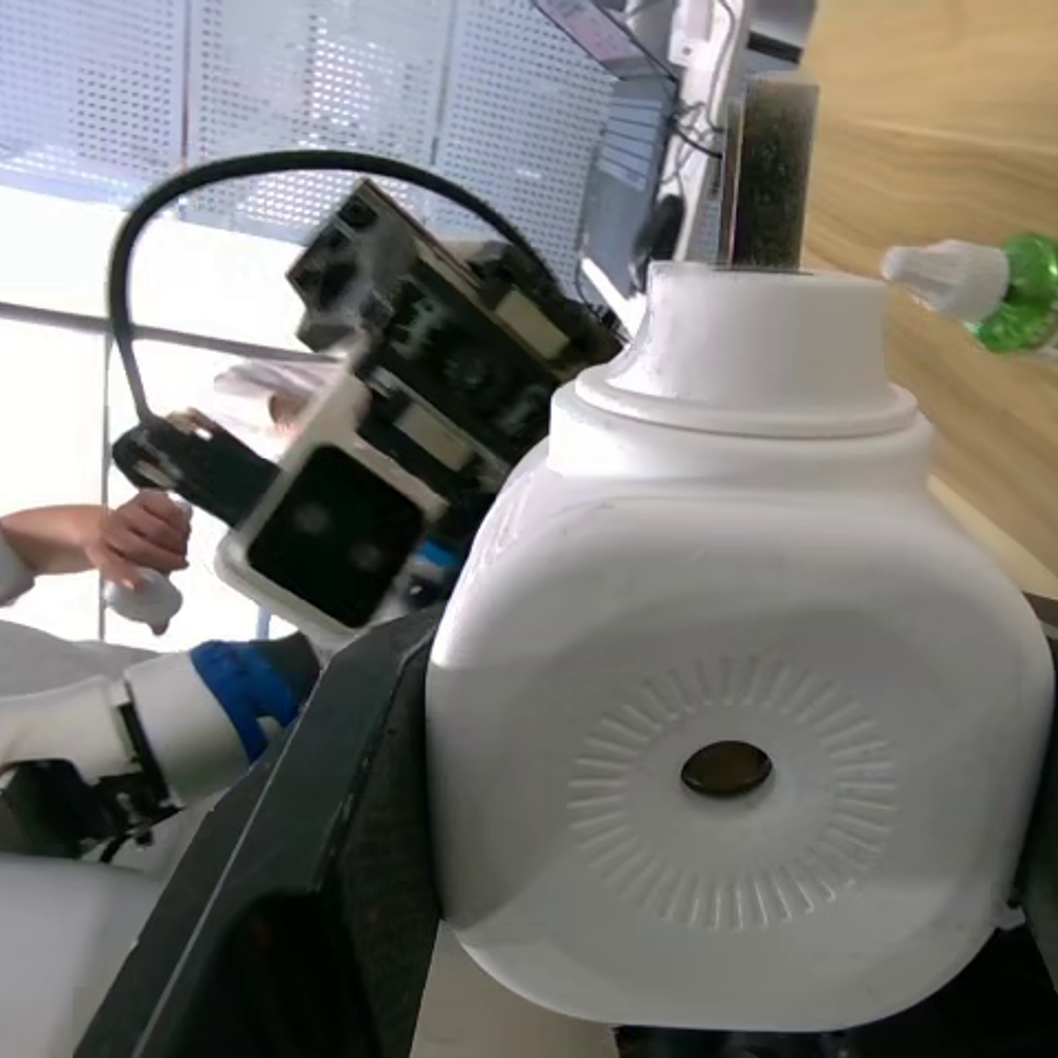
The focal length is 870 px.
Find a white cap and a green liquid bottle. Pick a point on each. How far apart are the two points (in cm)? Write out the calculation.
White cap: at (957, 276), depth ~ 31.5 cm
Green liquid bottle: at (1026, 296), depth ~ 31.9 cm
Gap in the image plane ~ 2.8 cm
Depth gap = 31.9 - 31.5 = 0.4 cm
Total distance = sqrt(gap in the image plane**2 + depth gap**2) = sqrt(2.8**2 + 0.4**2) = 2.8 cm
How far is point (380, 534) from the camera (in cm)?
23.1
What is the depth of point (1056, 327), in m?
0.323
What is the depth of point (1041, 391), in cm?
35.0
